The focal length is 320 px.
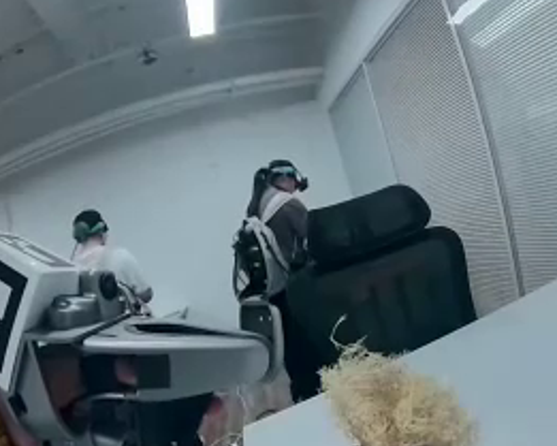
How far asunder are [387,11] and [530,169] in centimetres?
148.5

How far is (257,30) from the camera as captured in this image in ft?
9.888

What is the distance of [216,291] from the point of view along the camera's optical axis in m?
3.233

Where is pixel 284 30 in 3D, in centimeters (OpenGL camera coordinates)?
(-3.2, 183.5, -309.3)

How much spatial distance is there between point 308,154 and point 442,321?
2907mm

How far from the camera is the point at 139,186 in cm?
341.0

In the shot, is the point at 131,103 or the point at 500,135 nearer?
the point at 500,135

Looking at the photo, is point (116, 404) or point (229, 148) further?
point (229, 148)

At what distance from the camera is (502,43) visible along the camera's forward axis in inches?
46.88

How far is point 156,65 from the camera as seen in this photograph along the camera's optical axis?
3.160 m

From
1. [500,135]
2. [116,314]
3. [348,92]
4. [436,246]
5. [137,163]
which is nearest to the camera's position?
[116,314]

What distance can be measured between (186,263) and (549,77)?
316.0 cm

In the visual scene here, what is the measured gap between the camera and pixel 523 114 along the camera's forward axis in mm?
1161

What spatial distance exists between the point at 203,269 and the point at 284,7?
2516mm

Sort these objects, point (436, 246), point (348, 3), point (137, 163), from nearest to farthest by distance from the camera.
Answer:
point (436, 246) < point (348, 3) < point (137, 163)

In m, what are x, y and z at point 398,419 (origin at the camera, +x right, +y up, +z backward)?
(0.038, -0.067, -0.092)

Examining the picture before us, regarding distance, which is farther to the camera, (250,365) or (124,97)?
(124,97)

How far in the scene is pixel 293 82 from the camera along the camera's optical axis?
3332mm

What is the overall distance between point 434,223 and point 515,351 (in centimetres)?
169.8

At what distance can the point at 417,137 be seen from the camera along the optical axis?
2.018 meters

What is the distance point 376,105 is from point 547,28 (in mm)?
1516

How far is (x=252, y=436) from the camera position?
0.538 meters

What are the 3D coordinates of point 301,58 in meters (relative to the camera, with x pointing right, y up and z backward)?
(0.160, 1.666, -3.303)
